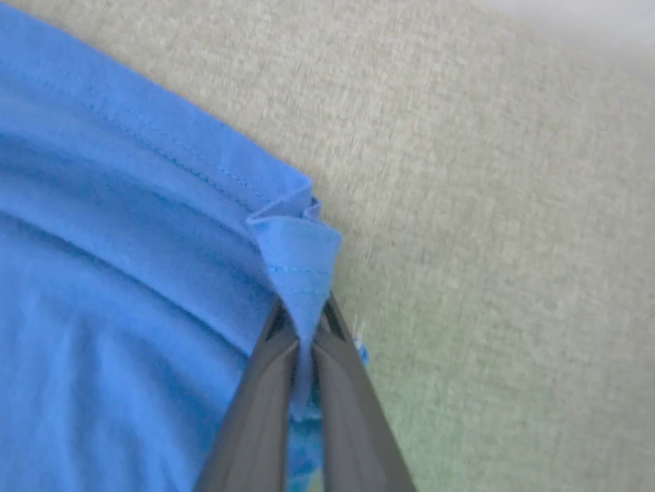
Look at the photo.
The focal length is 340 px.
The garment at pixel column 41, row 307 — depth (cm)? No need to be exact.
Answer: 9 centimetres
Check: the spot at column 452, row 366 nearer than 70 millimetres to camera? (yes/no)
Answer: no
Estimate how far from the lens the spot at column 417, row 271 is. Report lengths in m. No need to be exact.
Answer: 0.11 metres
